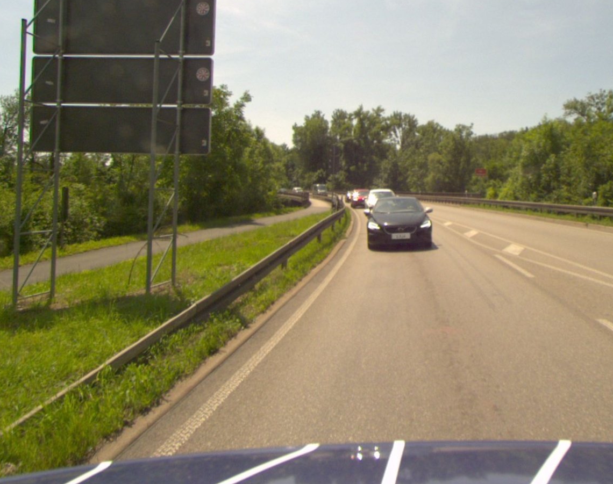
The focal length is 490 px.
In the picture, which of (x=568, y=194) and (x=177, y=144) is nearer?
(x=177, y=144)

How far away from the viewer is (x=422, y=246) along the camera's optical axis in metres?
13.6

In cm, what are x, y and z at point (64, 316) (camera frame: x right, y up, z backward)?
(-329, -100, -793)

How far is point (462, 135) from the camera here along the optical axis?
64291mm

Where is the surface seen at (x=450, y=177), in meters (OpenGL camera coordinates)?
(20.41, 8.92, -64.48)

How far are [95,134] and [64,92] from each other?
0.86 m

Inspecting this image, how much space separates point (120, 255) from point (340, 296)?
31.8 feet

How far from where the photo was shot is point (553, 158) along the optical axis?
27.2 m

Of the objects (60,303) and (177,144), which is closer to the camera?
(177,144)

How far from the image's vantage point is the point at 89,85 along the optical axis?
8.43 metres

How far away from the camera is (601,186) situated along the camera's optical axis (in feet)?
69.7

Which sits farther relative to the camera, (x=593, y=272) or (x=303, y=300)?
(x=593, y=272)

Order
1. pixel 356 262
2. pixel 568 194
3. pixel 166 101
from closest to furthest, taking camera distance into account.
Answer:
pixel 166 101
pixel 356 262
pixel 568 194

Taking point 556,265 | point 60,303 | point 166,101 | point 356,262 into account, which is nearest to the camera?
point 166,101

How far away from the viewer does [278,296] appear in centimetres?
782

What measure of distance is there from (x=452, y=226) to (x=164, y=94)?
15154 millimetres

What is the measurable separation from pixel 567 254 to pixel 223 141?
18.1 meters

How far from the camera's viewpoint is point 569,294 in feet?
23.6

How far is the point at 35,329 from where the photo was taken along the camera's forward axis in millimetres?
6853

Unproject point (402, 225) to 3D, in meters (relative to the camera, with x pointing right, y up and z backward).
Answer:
(2.69, 0.46, -12.87)

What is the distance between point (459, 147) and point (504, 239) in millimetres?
51336

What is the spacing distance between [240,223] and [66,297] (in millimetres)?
15314

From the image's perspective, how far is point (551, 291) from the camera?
7.44 metres
